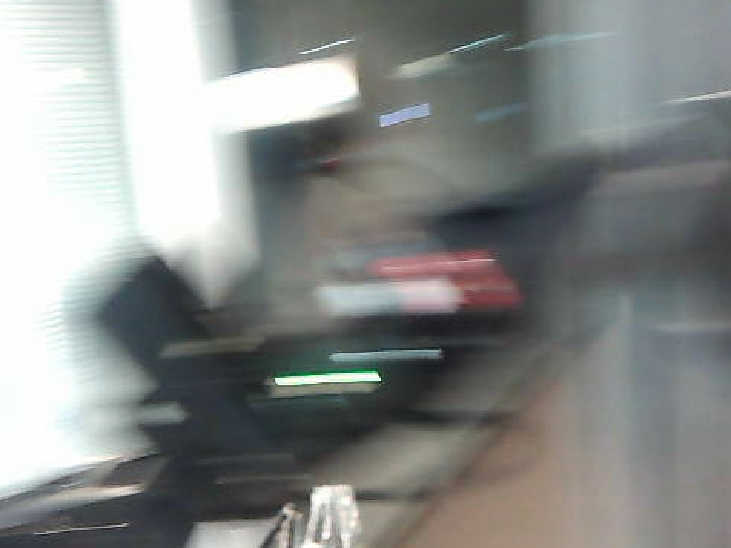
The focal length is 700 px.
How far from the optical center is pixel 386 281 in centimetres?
24.1

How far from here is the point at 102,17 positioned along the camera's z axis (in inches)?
60.12

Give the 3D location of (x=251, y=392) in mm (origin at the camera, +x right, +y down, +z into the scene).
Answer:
(-43, 44, 264)

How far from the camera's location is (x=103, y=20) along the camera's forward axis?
1.528 metres

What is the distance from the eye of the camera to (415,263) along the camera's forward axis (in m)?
0.238

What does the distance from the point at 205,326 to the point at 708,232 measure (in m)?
0.195

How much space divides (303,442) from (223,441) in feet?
0.100

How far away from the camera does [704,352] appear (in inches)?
10.62

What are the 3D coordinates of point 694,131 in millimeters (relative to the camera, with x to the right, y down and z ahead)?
(125, -54, 262)

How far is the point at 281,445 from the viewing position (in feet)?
0.871

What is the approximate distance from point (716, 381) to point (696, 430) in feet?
0.076

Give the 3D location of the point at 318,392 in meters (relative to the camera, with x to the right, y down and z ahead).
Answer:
(-0.017, 0.044, 0.261)

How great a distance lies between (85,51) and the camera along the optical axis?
1.512 meters

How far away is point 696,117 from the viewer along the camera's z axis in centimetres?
26.1

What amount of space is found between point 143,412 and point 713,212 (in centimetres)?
22.9

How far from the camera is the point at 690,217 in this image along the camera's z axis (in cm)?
26.8

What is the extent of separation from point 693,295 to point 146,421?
21.7 cm
